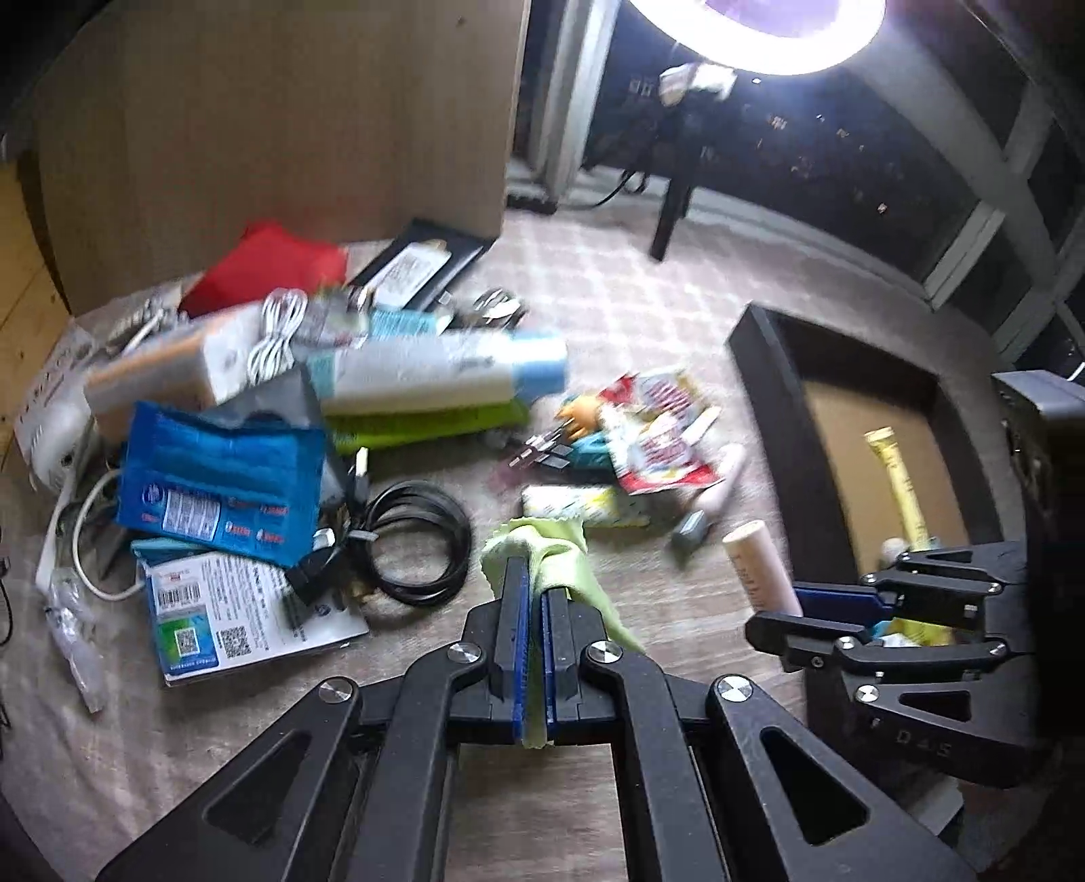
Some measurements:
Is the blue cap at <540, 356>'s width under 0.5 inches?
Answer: no
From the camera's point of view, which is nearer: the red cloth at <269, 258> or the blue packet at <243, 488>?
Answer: the blue packet
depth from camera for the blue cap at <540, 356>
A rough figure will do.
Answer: 8 inches
